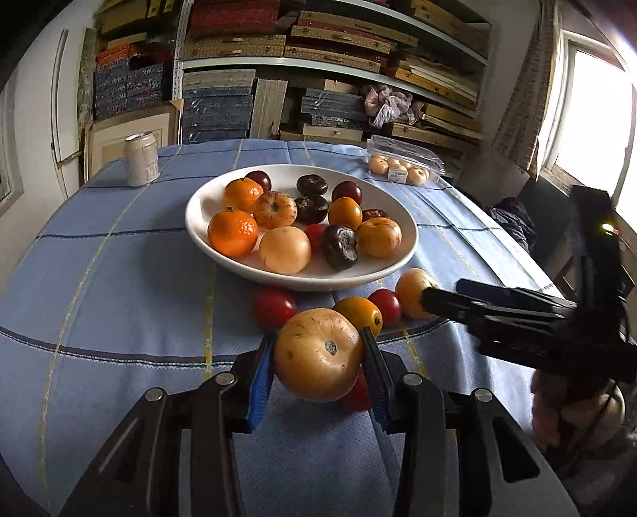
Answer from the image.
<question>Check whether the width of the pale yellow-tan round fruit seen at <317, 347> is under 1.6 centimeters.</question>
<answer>No.</answer>
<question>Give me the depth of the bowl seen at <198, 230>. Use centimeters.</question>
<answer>20.3 centimeters.</answer>
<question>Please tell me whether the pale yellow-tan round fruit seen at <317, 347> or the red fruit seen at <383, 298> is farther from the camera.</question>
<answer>The red fruit.</answer>
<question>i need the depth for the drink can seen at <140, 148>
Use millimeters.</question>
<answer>282 millimeters.</answer>
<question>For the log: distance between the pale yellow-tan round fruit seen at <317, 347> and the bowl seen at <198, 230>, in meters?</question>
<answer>0.168 meters.</answer>
